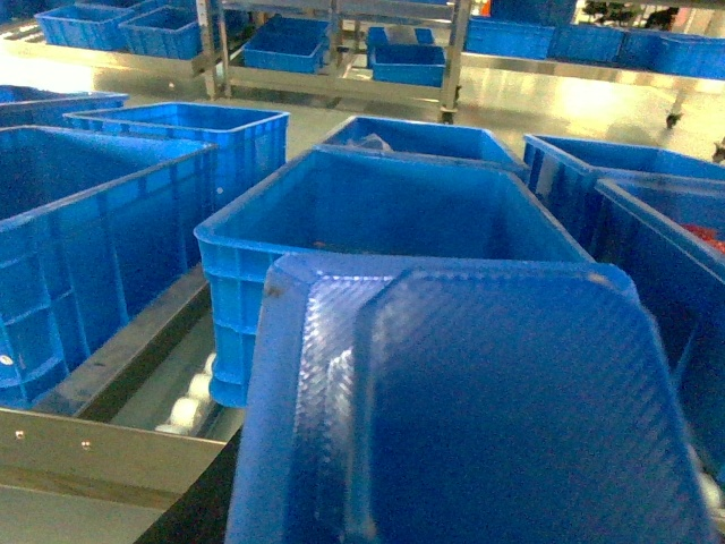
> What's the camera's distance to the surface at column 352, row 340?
about 3.3 in
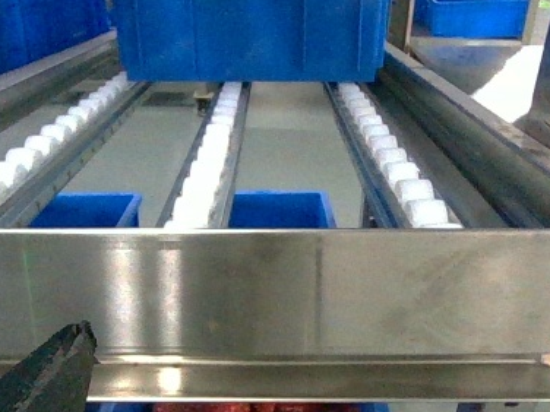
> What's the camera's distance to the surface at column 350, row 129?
about 22.1 in
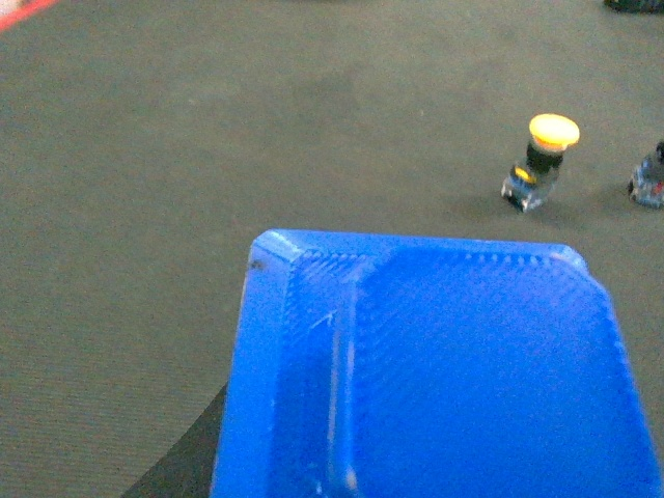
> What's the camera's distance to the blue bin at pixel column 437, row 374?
about 2.6 in
